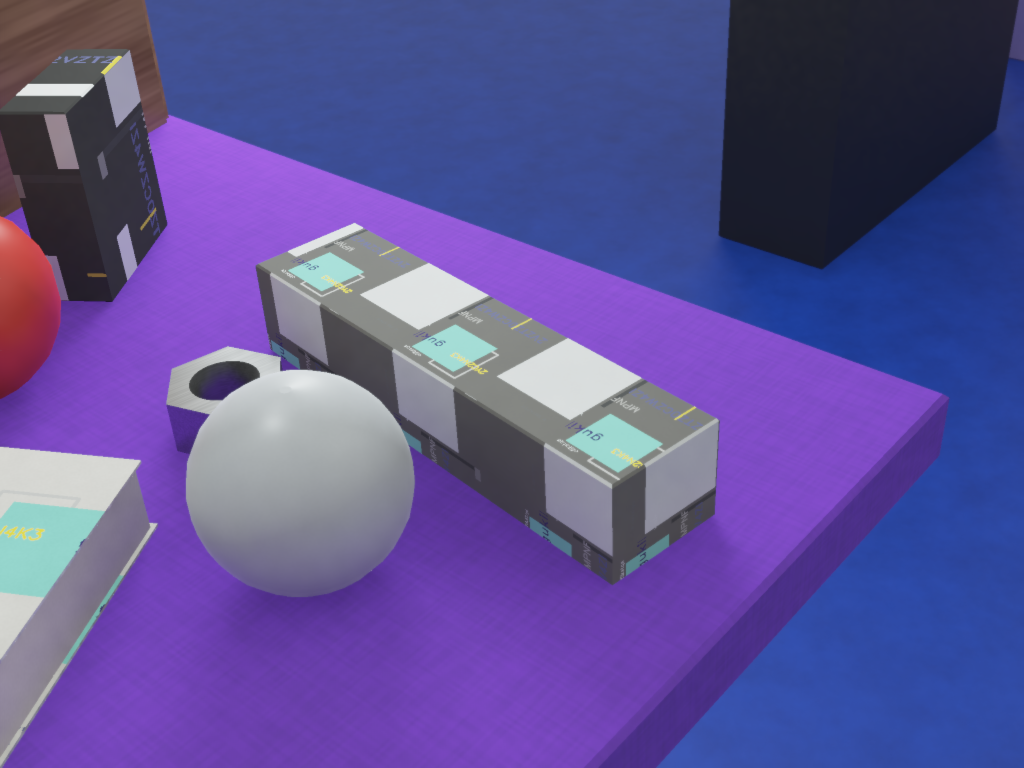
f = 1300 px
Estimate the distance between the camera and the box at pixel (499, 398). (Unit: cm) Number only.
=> 40.8
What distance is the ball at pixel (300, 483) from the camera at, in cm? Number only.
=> 35.3
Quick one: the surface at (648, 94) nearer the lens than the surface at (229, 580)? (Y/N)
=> N
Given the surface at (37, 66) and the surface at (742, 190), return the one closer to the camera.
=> surface at (37, 66)
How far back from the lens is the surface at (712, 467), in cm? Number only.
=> 40.3
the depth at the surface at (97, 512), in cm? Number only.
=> 38.9
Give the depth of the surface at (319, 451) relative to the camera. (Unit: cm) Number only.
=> 35.6
